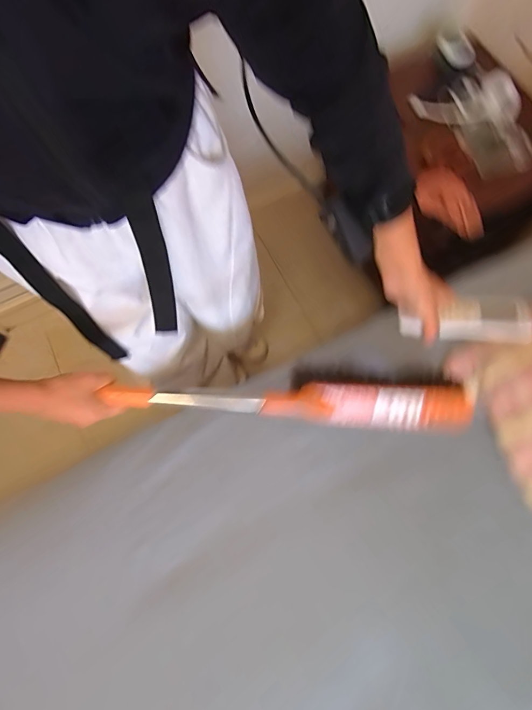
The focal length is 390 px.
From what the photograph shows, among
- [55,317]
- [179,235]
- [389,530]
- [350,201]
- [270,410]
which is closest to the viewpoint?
[350,201]

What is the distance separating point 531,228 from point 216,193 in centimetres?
68.5

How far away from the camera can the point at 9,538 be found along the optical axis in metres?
1.236

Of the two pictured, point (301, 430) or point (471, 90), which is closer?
point (301, 430)

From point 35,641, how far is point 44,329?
914mm

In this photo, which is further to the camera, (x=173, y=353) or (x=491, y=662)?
(x=173, y=353)

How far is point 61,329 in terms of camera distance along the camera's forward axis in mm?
1255

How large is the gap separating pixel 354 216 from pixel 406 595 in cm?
54.3

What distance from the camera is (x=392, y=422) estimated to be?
1.755 feet

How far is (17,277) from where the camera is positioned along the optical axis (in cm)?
45.2

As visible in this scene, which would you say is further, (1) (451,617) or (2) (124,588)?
(2) (124,588)

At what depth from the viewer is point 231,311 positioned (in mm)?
715

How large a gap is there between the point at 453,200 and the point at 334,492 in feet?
2.017

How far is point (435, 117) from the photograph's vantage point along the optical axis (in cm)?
87.3

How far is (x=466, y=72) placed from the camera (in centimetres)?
87.5

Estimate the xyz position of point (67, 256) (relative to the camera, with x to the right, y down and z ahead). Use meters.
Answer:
(-0.216, -0.108, 0.423)

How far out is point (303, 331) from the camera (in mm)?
1314

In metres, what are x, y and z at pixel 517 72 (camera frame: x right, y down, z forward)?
(0.563, -0.632, 0.870)

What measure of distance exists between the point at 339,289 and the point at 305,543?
2.813 ft

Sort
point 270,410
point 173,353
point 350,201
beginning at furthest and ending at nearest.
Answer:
point 173,353 → point 270,410 → point 350,201

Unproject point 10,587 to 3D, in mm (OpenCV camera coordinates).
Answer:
(-766, 697, 1164)

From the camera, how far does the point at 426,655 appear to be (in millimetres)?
544

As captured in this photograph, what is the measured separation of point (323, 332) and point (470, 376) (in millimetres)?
642
